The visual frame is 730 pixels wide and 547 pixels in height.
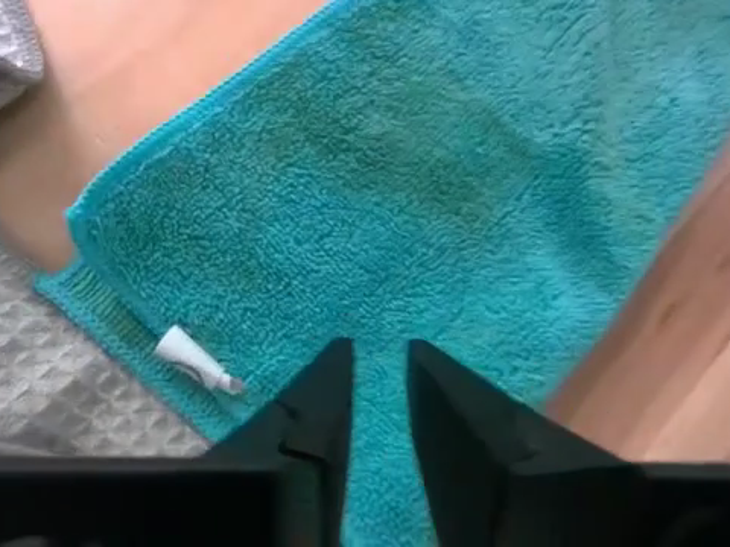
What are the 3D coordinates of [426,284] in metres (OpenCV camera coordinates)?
(0.021, 0.004, 0.174)

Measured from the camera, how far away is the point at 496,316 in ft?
0.58

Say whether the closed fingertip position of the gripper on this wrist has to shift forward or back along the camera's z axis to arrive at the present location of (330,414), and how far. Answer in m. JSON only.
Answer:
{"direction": "back", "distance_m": 0.040}

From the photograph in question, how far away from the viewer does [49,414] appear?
125mm

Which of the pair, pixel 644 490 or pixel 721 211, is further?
pixel 721 211

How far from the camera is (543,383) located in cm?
17.3

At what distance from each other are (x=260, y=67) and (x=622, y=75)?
146 millimetres

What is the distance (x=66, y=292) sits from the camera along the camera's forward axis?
5.48 inches

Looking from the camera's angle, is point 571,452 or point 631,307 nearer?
point 571,452

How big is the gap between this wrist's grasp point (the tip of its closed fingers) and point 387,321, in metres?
0.06

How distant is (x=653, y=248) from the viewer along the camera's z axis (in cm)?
19.1

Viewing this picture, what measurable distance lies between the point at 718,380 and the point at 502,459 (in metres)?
0.19

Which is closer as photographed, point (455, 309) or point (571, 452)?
point (571, 452)

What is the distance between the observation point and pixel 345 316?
0.542 ft

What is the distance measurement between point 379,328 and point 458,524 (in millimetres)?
97

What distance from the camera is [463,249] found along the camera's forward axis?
0.18 meters

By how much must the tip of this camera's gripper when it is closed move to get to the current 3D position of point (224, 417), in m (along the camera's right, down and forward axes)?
(-0.048, 0.023, 0.037)

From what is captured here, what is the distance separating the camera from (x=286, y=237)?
15.8 cm

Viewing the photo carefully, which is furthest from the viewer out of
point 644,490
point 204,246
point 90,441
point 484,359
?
point 484,359

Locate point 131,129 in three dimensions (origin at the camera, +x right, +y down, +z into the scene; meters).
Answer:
(-0.077, -0.047, 0.158)

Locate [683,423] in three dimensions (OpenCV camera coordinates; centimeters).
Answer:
(12.3, 5.8, 19.4)

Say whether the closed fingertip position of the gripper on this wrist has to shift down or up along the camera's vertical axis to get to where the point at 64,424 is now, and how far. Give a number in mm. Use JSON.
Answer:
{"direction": "down", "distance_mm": 20}

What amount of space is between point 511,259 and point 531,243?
0.033 ft

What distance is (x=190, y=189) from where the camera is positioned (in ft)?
0.48

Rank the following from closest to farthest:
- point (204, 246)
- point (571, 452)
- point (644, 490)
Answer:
1. point (644, 490)
2. point (571, 452)
3. point (204, 246)

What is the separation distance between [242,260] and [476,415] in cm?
10.2
